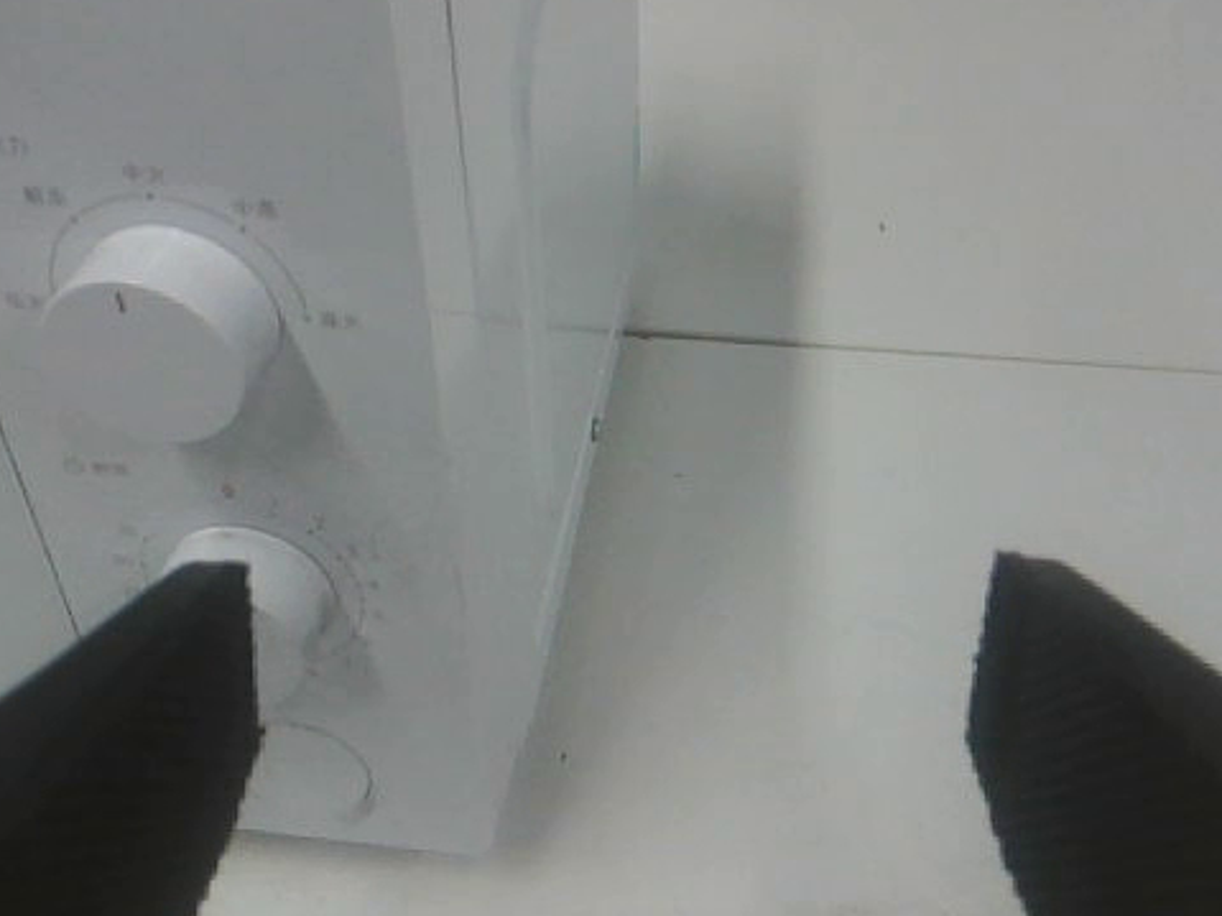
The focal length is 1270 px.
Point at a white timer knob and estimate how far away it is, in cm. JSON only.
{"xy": [161, 330], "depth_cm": 21.9}
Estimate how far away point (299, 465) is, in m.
0.255
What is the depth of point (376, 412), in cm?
24.5
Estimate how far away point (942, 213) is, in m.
0.625
